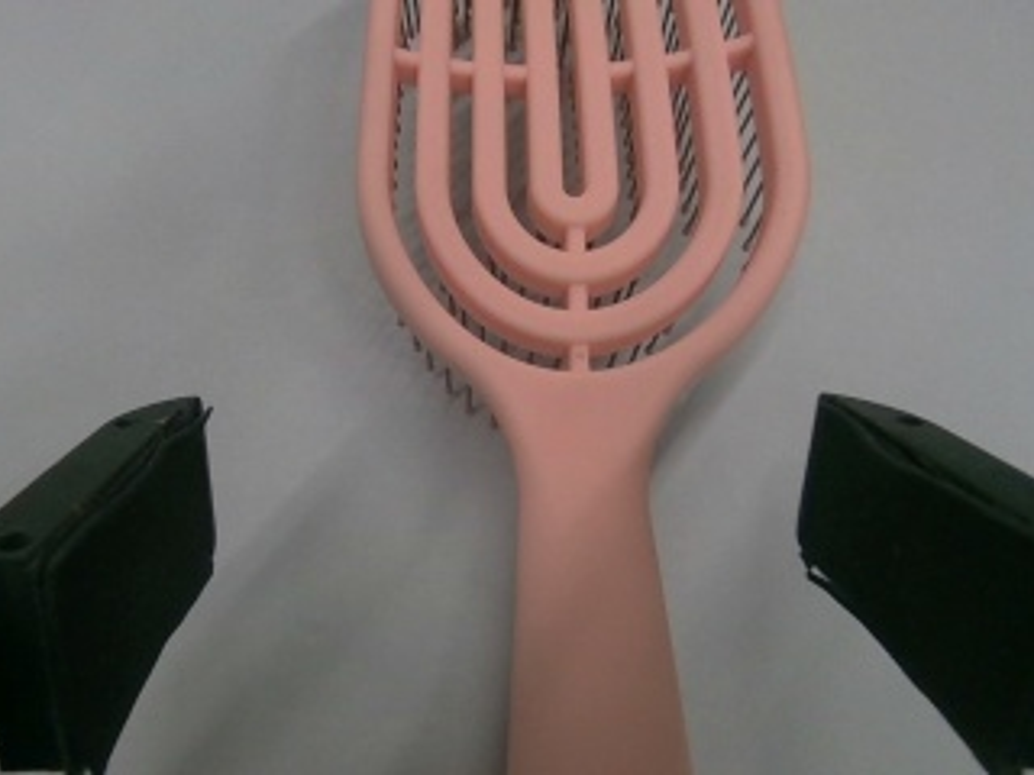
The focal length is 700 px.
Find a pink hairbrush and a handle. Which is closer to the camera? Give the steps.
Pink hairbrush: at (583, 266), depth: about 11.2 cm
Handle: at (596, 718), depth: about 9.1 cm
Compare the depths: 9.1 < 11.2
Answer: handle
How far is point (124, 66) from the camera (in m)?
0.163
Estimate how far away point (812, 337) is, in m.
0.143
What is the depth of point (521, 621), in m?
0.099
